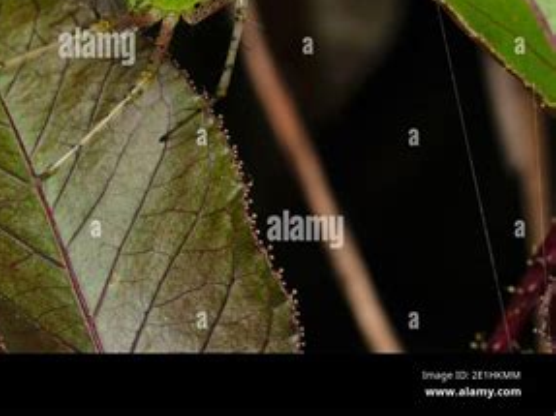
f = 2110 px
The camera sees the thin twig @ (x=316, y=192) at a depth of 17.1 cm.
